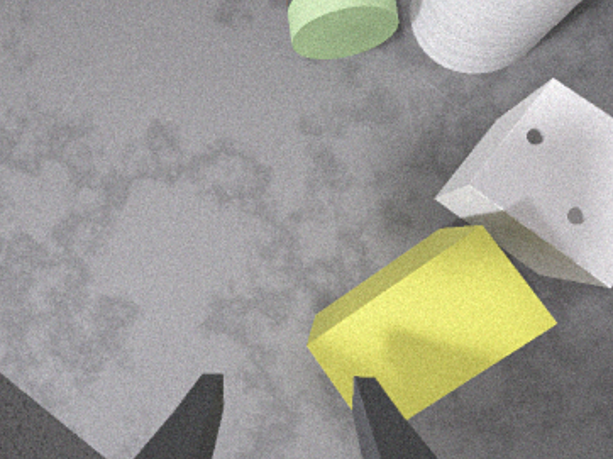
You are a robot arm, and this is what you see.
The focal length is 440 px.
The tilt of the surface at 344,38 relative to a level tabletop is 90 deg.
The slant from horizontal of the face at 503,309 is 0 deg.
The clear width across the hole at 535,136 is 0.3 in.
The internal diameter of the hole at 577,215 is 0.3 in.
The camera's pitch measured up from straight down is 4 deg.
